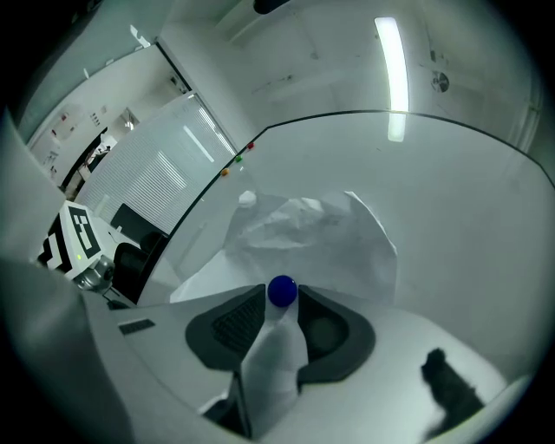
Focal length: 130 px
**Question:** Please compute the straight-line distance between the blue magnet at (282, 291) and pixel (227, 174). Answer in mm. Reply in plain English.
**Answer:** The distance separating the blue magnet at (282, 291) and pixel (227, 174) is roughly 353 mm.

**Question:** Please compute the straight-line distance between pixel (352, 178) and pixel (179, 166). Answer in mm. Reply in plain English.
**Answer:** The distance separating pixel (352, 178) and pixel (179, 166) is roughly 1723 mm.

**Question:** Please compute the straight-line distance between pixel (370, 241) and pixel (192, 193). Answer in mm. Reply in plain English.
**Answer:** The distance separating pixel (370, 241) and pixel (192, 193) is roughly 1776 mm.

**Question:** Please compute the straight-line distance between pixel (179, 256) and pixel (358, 274). Answer in mm. Reply in plain English.
**Answer:** The distance separating pixel (179, 256) and pixel (358, 274) is roughly 303 mm.

**Question:** What's the depth to the blue magnet at (282, 291)? Answer in mm. Reply in plain English.
**Answer:** The z-distance from the camera to the blue magnet at (282, 291) is 109 mm.

**Question:** I want to know how far pixel (192, 193) is from the camera. Answer in mm. Reply in plain English.
**Answer:** Pixel (192, 193) has a depth from the camera of 1420 mm.

**Question:** Pixel (227, 174) — depth? Answer in mm. Reply in plain English.
**Answer:** Pixel (227, 174) has a depth from the camera of 356 mm.

